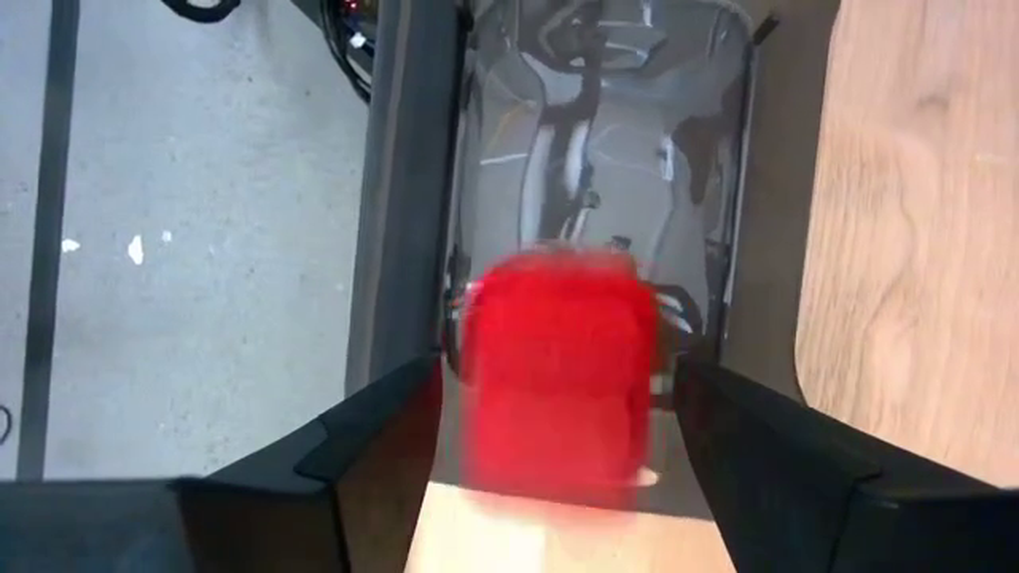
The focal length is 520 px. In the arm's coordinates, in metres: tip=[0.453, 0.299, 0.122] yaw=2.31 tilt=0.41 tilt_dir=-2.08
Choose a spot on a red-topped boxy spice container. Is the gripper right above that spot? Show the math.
Red-topped boxy spice container: pixel (561, 379)
Where the gripper would land: (566, 366)
Gap right in the image: about -0.002 m
Gap up in the image: about -0.004 m
Image right, in the arm's axes = (cos(yaw), sin(yaw)) = (cos(2.31), sin(2.31)) = (-0.674, 0.739)
Image up, in the arm's axes = (-sin(yaw), cos(yaw)) = (-0.739, -0.674)
Move = gap right * image right + gap up * image up = -0.002 * (-0.674, 0.739) + (-0.004) * (-0.739, -0.674) = (0.004, 0.001) m
New position = tip + move = (0.453, 0.299) + (0.004, 0.001) = (0.457, 0.300) m
Length of the move = sqrt(0.004^2 + 0.001^2) = 0.004 m
Lined up (within 0.02 m)? 0.004 < 0.02, so yes
